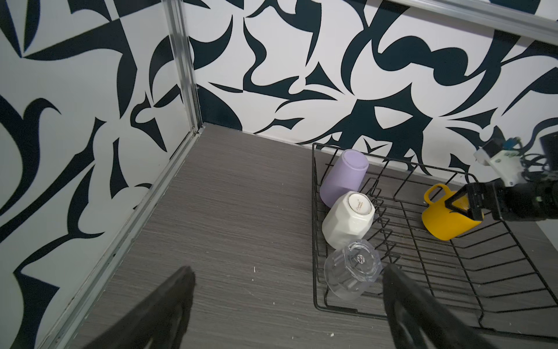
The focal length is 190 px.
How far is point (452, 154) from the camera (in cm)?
64.3
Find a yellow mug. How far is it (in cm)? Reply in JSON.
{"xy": [446, 223], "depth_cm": 44.9}
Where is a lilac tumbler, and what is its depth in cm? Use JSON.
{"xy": [343, 179], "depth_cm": 41.8}
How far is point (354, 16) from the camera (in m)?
0.43
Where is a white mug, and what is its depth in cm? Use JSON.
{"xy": [347, 222], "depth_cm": 35.1}
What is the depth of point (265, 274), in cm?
37.9
